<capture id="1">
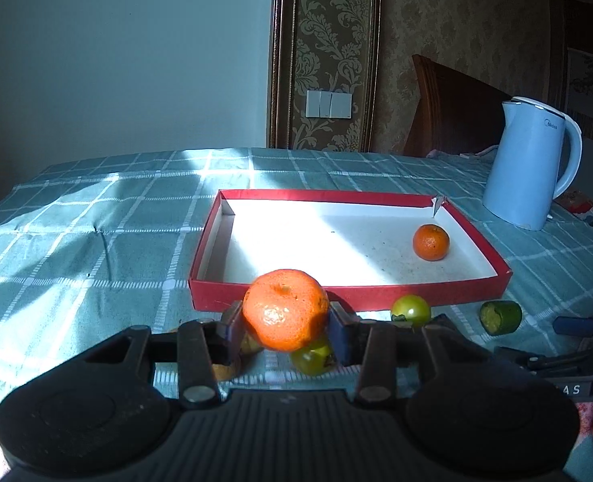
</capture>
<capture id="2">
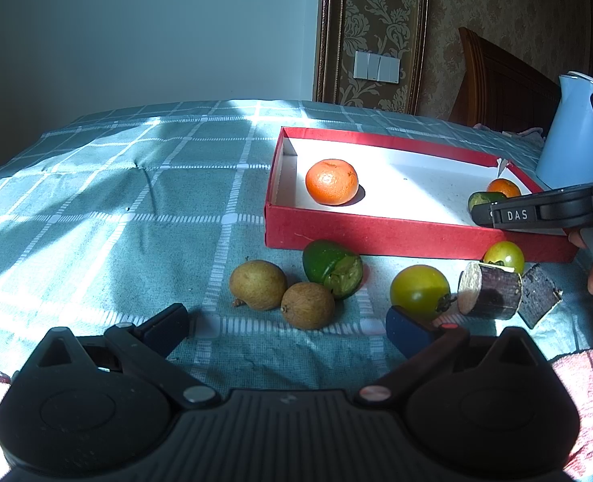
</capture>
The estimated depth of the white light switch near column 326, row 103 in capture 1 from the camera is 90.6 cm.
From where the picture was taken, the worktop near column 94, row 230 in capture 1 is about 33.1 cm away.
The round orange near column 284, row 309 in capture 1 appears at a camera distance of 12.9 cm.
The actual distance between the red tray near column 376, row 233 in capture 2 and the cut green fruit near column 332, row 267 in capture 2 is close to 4.9 cm.
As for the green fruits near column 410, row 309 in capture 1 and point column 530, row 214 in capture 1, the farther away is point column 530, row 214 in capture 1.
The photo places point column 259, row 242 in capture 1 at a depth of 33.2 cm.
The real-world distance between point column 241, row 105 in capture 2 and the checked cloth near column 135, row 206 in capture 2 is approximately 41.9 cm.
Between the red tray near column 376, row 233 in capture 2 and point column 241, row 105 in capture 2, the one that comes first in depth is the red tray near column 376, row 233 in capture 2.
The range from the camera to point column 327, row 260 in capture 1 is 31.4 cm.
